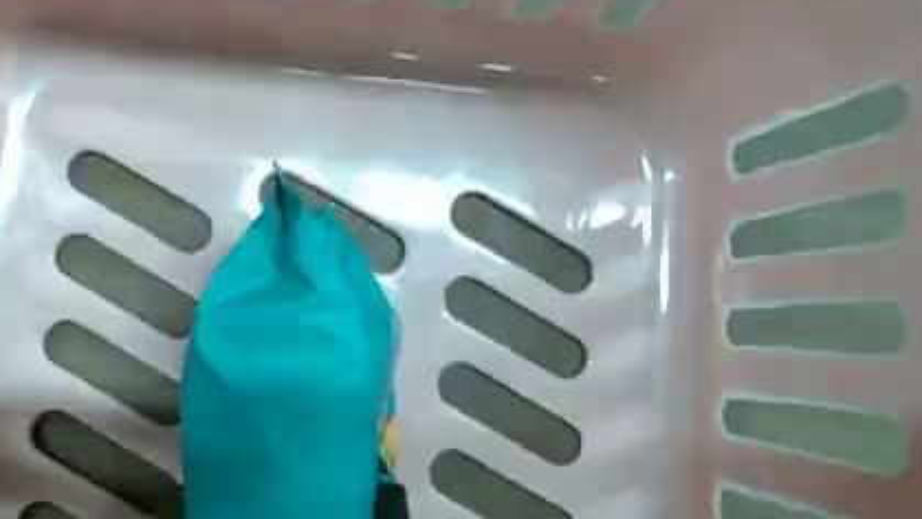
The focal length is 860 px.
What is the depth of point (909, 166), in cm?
12.3
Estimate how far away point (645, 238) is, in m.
0.183
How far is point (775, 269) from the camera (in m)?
0.150
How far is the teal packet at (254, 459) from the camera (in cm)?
13.2
